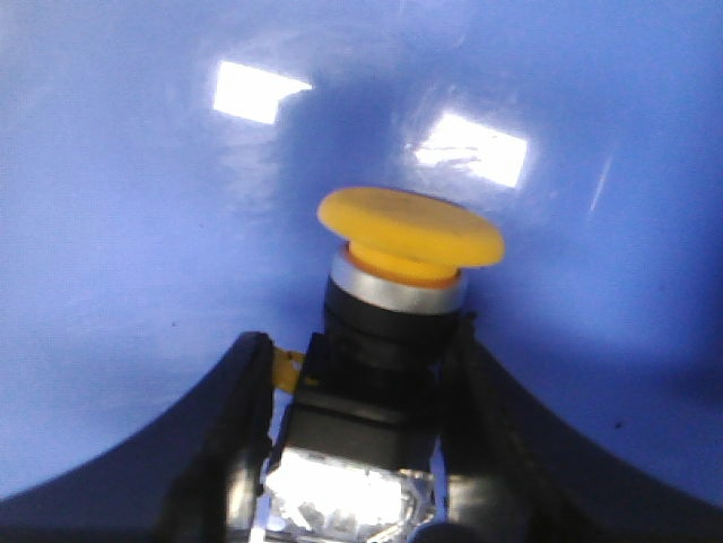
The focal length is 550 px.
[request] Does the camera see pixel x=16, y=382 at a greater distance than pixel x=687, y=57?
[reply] Yes.
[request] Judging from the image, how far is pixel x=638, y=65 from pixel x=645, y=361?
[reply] 7.0 cm.
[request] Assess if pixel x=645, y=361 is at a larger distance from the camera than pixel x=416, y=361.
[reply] Yes.
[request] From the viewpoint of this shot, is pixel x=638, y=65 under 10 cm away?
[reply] No.
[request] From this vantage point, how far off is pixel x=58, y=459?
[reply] 14.8 cm.
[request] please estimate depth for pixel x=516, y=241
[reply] 13.2 cm.
